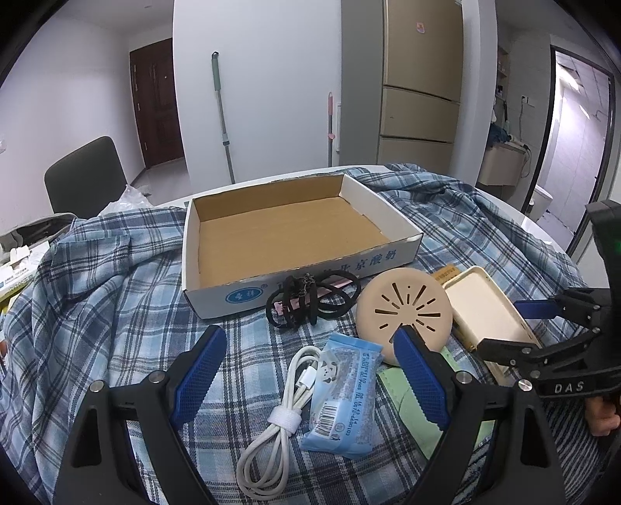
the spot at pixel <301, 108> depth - 1.173m
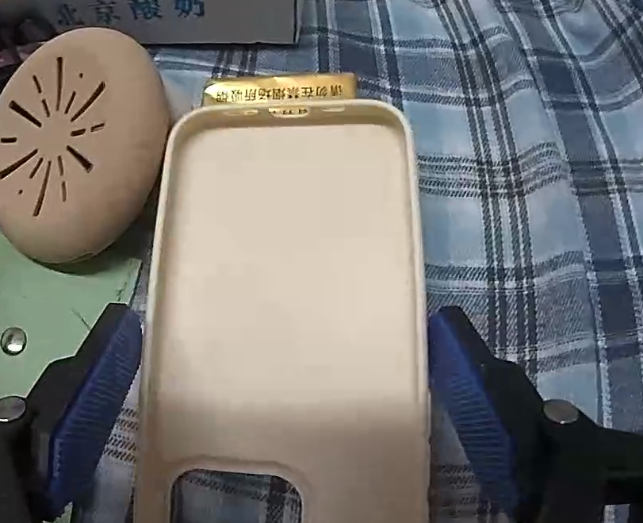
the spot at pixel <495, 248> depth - 0.156m
